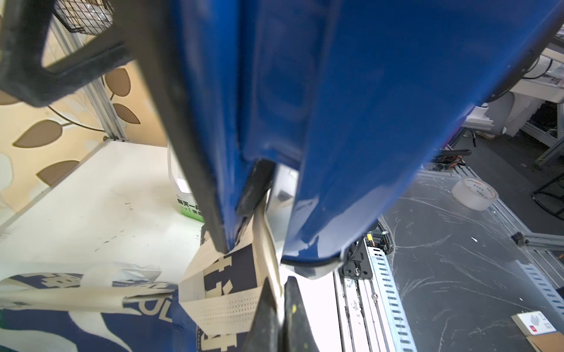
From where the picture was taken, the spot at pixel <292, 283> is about 0.085 metres away.
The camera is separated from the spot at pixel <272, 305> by 0.073 metres.
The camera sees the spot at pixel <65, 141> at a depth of 0.546 metres.
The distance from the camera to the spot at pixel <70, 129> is 0.554 metres.
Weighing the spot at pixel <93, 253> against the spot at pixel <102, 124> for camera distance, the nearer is the spot at pixel <93, 253>.
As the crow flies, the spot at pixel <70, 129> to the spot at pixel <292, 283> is 0.781 metres.
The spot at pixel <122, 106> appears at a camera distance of 0.651 metres.
